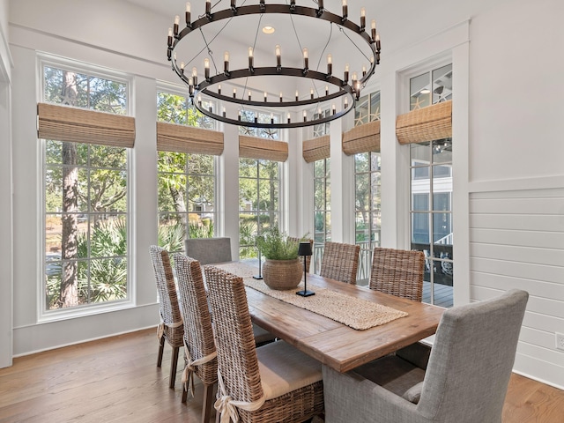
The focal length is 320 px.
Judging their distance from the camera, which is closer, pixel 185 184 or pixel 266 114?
pixel 185 184

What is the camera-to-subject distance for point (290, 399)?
1.55 metres

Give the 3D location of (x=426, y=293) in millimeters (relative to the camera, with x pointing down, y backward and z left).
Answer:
(838, -3289, -1474)

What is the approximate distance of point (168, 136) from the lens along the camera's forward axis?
3703 millimetres

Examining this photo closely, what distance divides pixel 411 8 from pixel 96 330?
15.0ft

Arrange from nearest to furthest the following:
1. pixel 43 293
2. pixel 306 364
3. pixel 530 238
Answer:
pixel 306 364 < pixel 530 238 < pixel 43 293

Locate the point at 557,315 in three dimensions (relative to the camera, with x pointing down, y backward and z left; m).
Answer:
(0.75, -2.34, -1.99)

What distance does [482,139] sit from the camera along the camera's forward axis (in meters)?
2.75

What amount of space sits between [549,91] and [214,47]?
139 inches

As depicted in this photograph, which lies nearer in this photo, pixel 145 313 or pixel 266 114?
pixel 145 313

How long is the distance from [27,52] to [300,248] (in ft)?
10.1

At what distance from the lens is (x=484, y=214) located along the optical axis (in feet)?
8.96

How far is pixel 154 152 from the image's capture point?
12.0 feet

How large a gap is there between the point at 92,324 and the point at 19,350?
1.92 feet

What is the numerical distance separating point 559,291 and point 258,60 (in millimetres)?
4152

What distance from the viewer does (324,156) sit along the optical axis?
14.6 ft

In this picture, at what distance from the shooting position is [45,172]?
316 cm

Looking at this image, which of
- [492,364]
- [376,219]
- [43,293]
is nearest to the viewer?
[492,364]

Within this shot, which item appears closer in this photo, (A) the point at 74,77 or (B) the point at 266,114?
(A) the point at 74,77

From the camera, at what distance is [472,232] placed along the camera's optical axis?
2.80 m

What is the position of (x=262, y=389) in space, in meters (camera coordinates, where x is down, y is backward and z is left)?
(0.81, -1.46, 0.09)

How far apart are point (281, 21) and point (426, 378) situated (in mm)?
3907

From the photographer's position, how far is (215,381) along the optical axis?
192 cm
